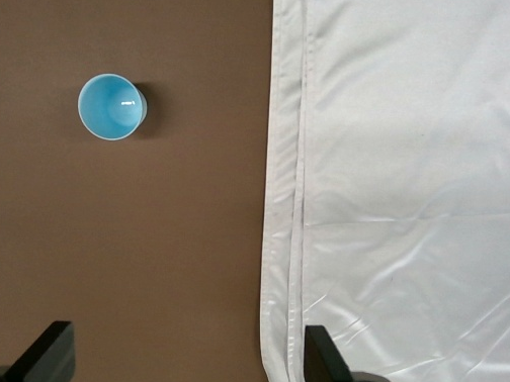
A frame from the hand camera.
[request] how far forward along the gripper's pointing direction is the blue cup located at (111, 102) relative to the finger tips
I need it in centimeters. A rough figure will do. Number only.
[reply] 38
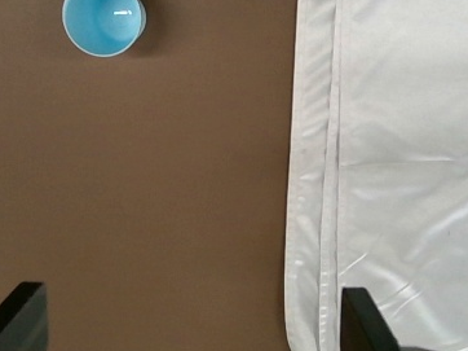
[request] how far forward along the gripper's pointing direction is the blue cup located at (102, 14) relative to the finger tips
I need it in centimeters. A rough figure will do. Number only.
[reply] 40
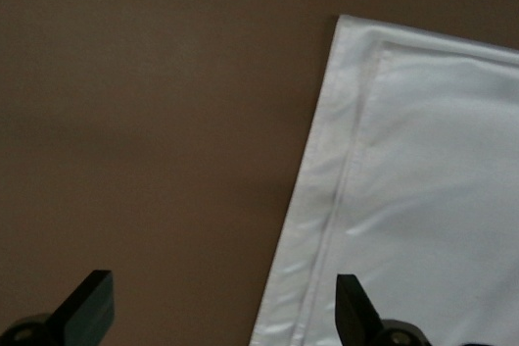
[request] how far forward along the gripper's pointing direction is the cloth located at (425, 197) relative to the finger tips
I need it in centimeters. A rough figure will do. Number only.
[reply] 21
